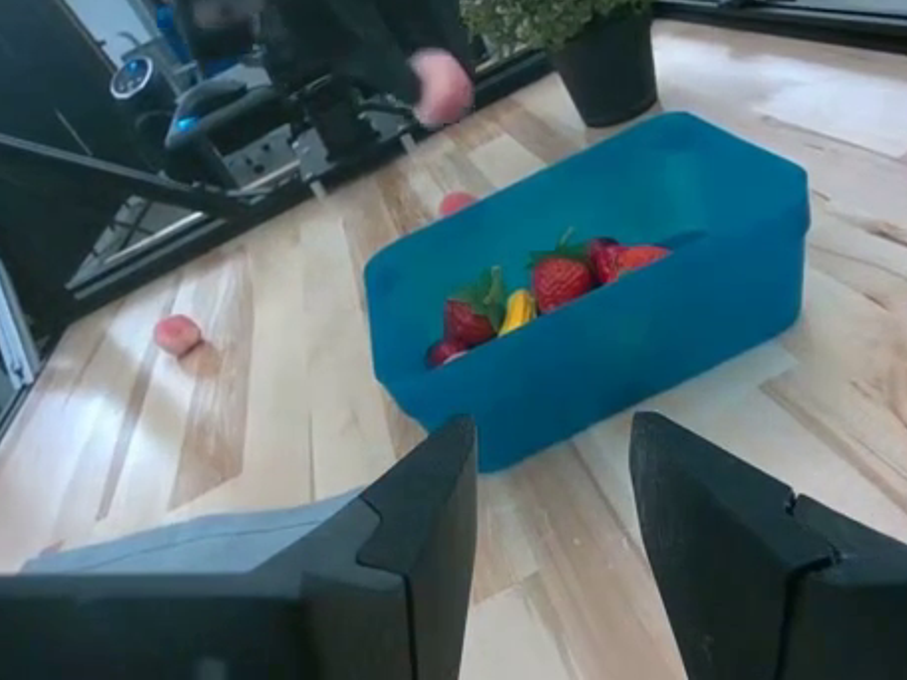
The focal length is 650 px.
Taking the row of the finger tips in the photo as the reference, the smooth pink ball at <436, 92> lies above it.
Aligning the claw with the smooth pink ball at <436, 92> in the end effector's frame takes 3.6 centimeters left and 5.3 centimeters up.
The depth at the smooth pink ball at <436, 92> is 28.2 centimeters.
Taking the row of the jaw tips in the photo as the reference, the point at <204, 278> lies above it.
